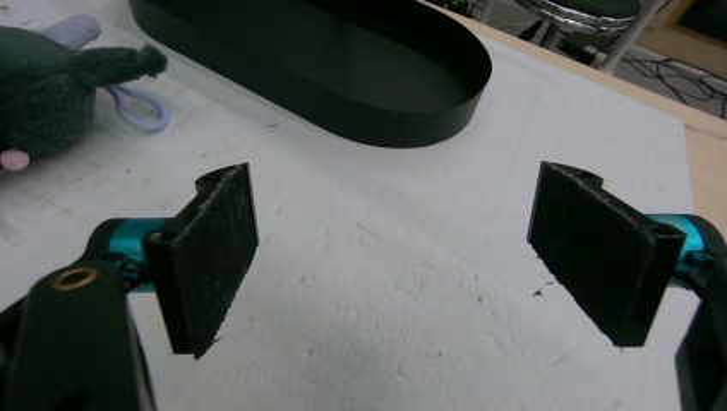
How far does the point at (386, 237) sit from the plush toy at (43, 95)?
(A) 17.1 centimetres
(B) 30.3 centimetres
A
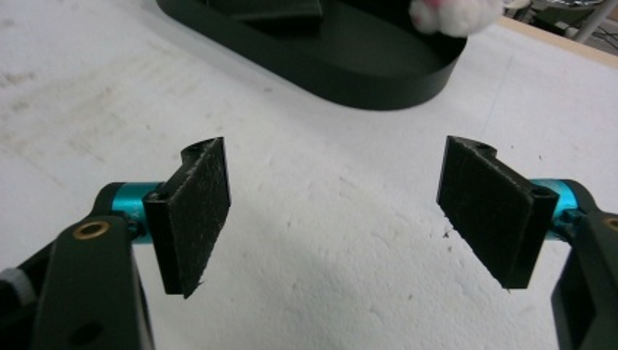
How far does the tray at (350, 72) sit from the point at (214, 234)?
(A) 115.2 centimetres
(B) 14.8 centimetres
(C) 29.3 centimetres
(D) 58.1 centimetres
B
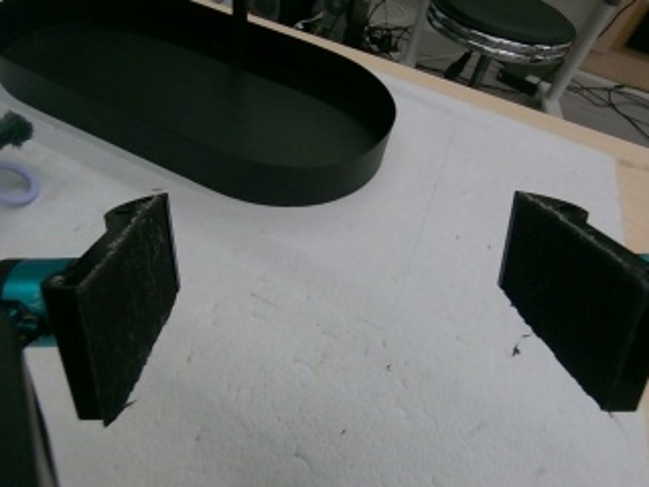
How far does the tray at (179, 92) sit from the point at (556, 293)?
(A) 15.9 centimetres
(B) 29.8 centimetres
B
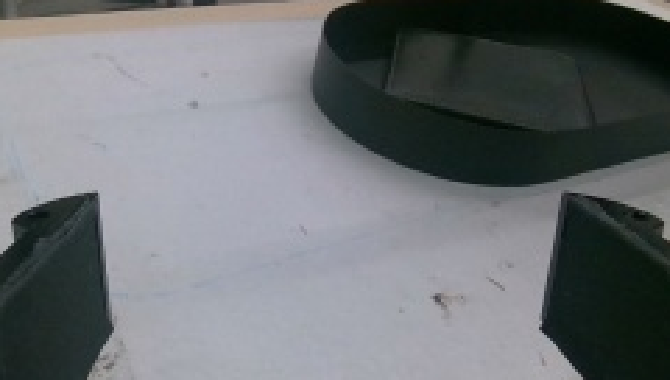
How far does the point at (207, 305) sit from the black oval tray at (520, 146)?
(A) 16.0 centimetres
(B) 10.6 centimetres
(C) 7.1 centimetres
A
